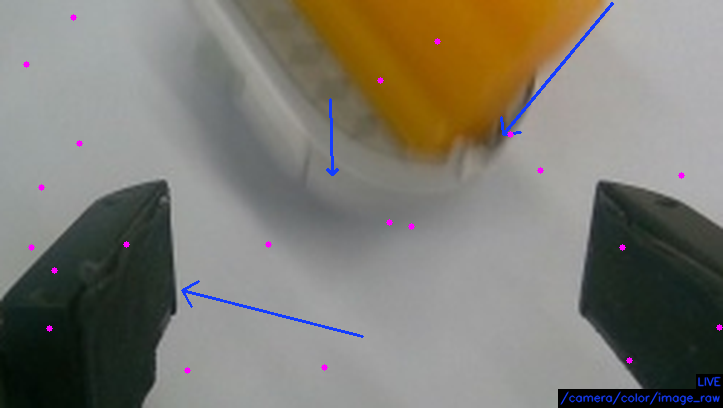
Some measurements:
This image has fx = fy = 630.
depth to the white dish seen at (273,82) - 19.7 centimeters
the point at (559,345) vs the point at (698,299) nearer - The point at (698,299)
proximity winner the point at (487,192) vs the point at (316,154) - The point at (316,154)
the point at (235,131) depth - 24.0 centimeters
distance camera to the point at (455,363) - 21.2 centimeters
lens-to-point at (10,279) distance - 21.4 centimeters
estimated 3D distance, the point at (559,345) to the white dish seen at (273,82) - 12.9 centimeters
